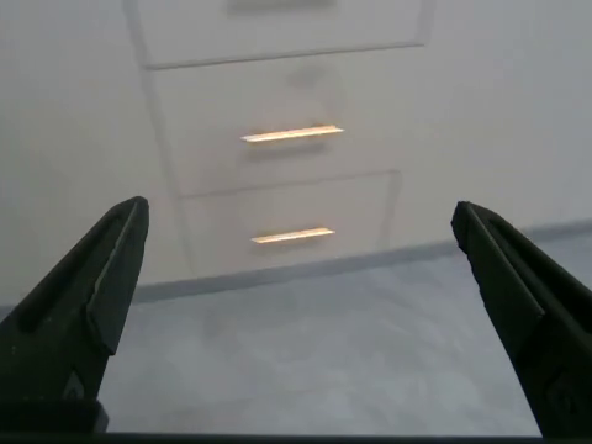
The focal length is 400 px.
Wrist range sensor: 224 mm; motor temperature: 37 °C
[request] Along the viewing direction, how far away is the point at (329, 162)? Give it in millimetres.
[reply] approximately 688 millimeters
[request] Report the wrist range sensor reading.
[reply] The wrist range sensor reads 224 mm.
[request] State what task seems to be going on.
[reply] The gripper seems to be approaching a white cabinet, perhaps to open or close a drawer.
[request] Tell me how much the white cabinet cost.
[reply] Can't tell from the photo.
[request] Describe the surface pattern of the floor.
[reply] Faintly mottled grey.
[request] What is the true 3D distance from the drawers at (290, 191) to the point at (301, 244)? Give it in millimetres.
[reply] approximately 135 millimeters
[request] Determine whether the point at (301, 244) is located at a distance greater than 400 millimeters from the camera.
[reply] yep
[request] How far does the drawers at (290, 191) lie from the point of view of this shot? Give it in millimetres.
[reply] approximately 709 millimeters
